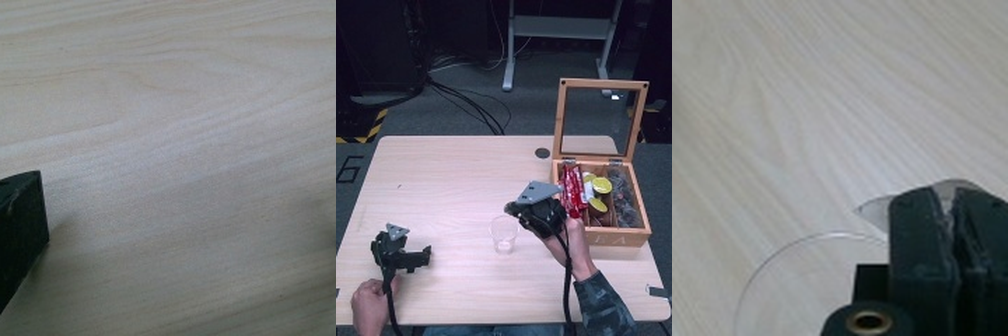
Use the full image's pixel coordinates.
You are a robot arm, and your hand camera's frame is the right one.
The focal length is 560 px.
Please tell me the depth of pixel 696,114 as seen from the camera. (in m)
About 0.349 metres

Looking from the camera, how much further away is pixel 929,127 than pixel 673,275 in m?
About 0.077 metres

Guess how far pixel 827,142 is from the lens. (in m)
About 0.345 metres

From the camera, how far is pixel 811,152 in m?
About 0.339 metres

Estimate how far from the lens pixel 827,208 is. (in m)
About 0.316 metres

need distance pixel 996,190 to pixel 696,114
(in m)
About 0.188 metres

